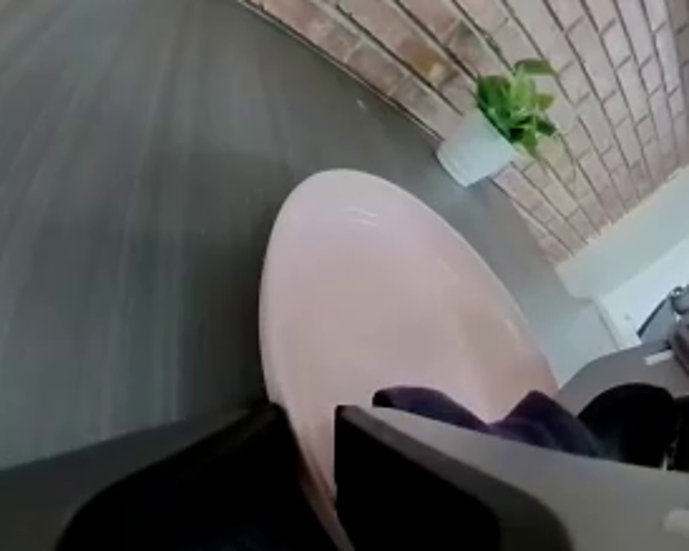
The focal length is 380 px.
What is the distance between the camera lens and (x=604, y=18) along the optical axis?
533 mm

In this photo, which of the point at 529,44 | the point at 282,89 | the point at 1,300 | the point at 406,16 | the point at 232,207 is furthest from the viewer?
the point at 529,44

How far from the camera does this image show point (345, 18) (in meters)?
0.446

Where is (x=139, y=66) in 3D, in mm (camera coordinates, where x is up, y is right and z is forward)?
(126, -123, 188)

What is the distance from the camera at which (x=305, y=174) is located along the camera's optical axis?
0.255 meters

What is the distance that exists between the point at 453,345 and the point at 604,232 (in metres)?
1.322

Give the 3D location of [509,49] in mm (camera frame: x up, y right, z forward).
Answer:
(368, 284, 550)

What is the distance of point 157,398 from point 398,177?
0.336m

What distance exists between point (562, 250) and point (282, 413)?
138.3 centimetres

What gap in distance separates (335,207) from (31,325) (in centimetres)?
13.4

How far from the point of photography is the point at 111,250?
0.122m

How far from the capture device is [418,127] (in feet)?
2.032

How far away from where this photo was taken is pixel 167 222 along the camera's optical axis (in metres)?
0.148

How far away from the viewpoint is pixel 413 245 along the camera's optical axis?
261 millimetres

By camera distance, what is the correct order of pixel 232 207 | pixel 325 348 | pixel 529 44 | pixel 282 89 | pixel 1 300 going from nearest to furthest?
pixel 1 300
pixel 325 348
pixel 232 207
pixel 282 89
pixel 529 44

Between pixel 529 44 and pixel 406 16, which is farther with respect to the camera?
pixel 529 44

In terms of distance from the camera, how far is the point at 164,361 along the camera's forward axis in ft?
0.385

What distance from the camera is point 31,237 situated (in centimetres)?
10.1

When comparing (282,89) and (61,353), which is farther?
(282,89)

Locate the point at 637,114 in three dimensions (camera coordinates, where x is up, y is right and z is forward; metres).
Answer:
(0.369, 0.728, 0.772)

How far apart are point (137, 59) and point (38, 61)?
0.221 feet

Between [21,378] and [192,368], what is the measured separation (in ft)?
0.180

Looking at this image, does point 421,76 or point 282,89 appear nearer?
point 282,89
